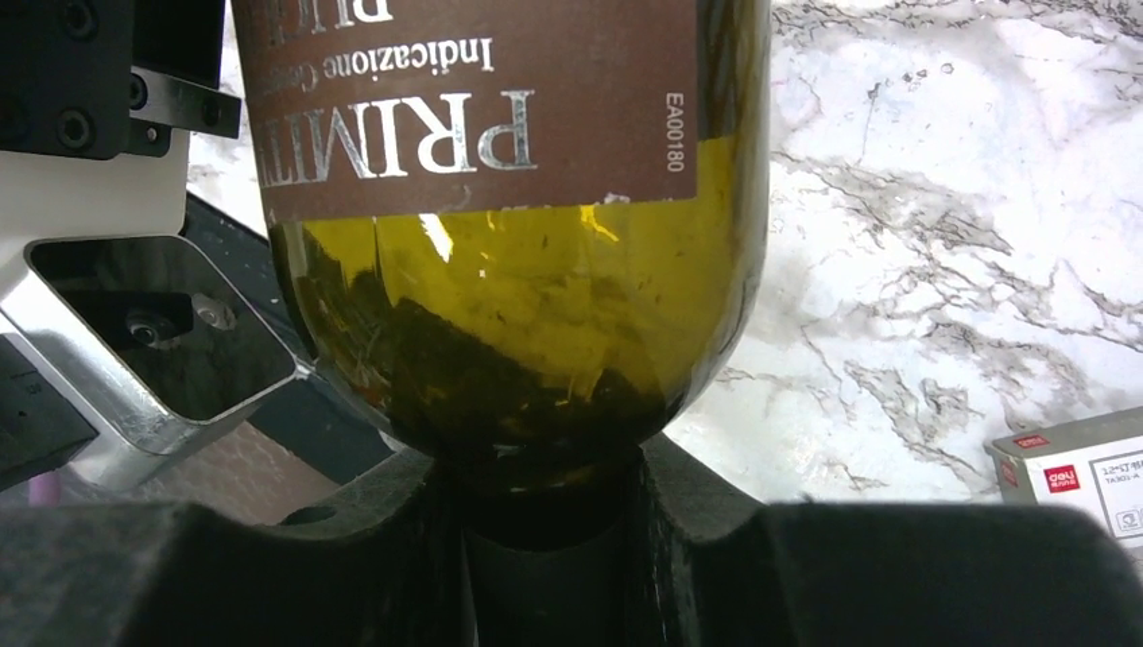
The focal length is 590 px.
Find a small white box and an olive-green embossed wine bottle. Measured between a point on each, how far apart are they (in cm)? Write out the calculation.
Small white box: at (1069, 464), depth ≈ 28.0 cm
Olive-green embossed wine bottle: at (510, 144), depth ≈ 6.7 cm
Difference in the image plane ≈ 26.2 cm
Depth difference = 28.0 - 6.7 = 21.3 cm
Straight-line distance = √(difference in the image plane² + depth difference²) = √(26.2² + 21.3²) = 33.8 cm
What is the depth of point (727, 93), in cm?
7.6
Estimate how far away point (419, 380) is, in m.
0.078
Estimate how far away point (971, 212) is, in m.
0.306
